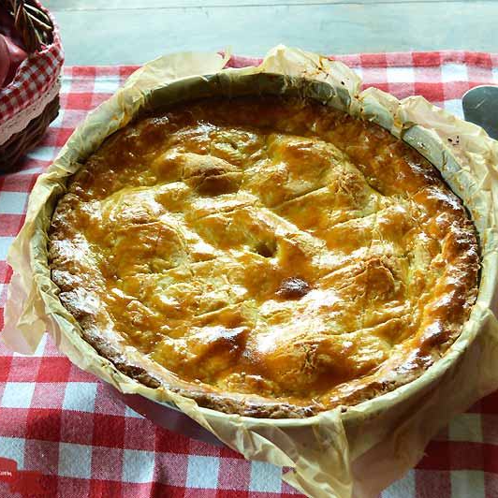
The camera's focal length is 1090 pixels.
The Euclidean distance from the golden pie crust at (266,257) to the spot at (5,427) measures 170 mm.
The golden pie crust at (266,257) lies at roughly 596 mm from the camera.
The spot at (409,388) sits 524 mm from the camera.
